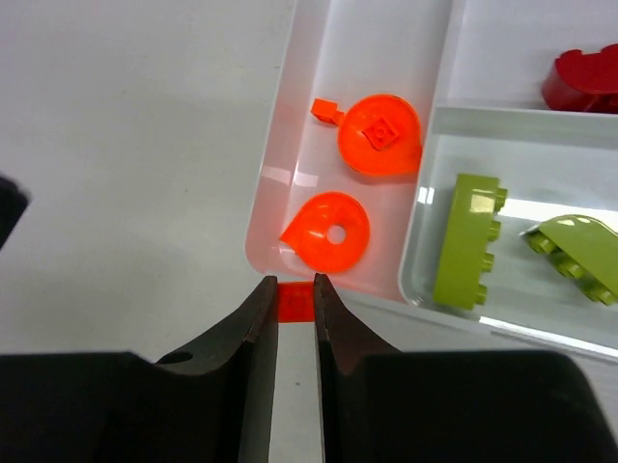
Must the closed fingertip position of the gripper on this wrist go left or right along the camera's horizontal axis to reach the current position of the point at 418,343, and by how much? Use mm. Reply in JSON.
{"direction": "right", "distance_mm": 67}

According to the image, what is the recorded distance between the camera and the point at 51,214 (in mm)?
347

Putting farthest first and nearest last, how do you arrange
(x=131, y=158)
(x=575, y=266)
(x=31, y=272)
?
(x=31, y=272) → (x=131, y=158) → (x=575, y=266)

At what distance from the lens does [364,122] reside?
0.721 feet

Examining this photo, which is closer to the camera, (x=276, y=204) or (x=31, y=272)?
(x=276, y=204)

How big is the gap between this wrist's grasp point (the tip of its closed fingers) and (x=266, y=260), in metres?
0.083

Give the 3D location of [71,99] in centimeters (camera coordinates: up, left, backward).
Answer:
(12.5, 22.1, -34.9)

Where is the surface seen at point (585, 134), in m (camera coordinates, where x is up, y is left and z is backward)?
(0.048, -0.133, -0.182)

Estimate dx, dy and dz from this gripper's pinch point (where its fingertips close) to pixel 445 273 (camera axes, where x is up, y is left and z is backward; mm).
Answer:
(1, -69, -32)

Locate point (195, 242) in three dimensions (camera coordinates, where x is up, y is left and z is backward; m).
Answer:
(-0.006, 0.085, -0.283)

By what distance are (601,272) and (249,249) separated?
0.169m

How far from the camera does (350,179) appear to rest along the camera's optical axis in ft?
0.783

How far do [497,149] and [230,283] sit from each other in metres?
0.188

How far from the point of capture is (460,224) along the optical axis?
181 millimetres

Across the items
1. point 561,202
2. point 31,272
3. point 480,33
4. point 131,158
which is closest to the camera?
point 561,202

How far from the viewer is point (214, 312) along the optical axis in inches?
10.69

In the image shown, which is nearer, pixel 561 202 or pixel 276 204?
pixel 561 202

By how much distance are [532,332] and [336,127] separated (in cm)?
16.2

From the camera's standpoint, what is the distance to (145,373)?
1.45 inches

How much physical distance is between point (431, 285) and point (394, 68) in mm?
134

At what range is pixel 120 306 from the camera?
1.006 feet

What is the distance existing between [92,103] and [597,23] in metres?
0.371

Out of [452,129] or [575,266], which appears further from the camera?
[452,129]

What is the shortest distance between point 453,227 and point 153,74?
0.270 metres

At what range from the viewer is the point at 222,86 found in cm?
28.5

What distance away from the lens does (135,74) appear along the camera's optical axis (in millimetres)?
320

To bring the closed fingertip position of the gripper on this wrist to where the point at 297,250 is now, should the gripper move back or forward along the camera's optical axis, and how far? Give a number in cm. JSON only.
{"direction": "forward", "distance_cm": 8.0}
